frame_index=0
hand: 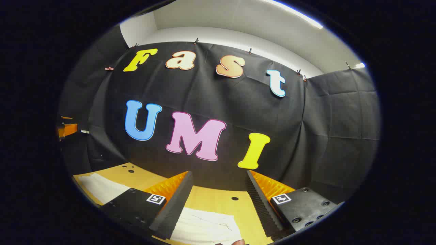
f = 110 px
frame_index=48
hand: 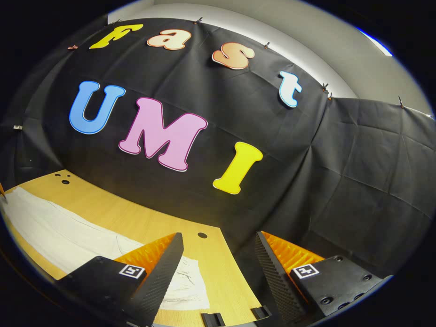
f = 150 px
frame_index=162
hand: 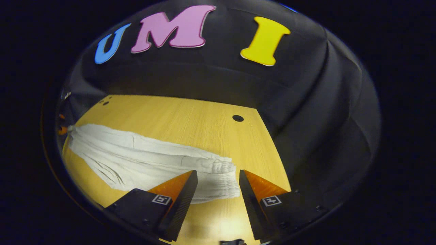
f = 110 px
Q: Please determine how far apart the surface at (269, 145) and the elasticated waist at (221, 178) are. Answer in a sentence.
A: The estimated distance from the elasticated waist at (221, 178) to the surface at (269, 145) is 23.0 cm.
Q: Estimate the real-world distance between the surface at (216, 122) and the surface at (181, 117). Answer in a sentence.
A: The direct distance between the surface at (216, 122) and the surface at (181, 117) works out to 14.3 cm.
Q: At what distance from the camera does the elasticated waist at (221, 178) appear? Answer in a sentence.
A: The camera sees the elasticated waist at (221, 178) at a depth of 23.1 cm.
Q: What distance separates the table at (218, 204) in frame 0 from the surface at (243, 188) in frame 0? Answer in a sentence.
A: The vector from the table at (218, 204) in frame 0 to the surface at (243, 188) in frame 0 has a length of 28.9 cm.
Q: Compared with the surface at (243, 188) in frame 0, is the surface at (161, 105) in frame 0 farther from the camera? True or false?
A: false
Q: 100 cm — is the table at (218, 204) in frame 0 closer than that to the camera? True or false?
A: true
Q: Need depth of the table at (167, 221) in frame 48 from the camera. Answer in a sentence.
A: The depth of the table at (167, 221) in frame 48 is 69.3 cm.
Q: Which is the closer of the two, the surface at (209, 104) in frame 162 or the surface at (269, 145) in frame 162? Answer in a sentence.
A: Of the surface at (269, 145) in frame 162 and the surface at (209, 104) in frame 162, the one nearer the lens is the surface at (269, 145) in frame 162.
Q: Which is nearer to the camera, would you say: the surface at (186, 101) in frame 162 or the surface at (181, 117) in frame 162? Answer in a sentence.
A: Comparing the surface at (186, 101) in frame 162 and the surface at (181, 117) in frame 162, the smaller distance from the camera belongs to the surface at (181, 117) in frame 162.
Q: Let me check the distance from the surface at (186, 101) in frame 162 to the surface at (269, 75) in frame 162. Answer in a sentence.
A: The surface at (269, 75) in frame 162 lies at a distance from the surface at (186, 101) in frame 162 of about 43.3 cm.
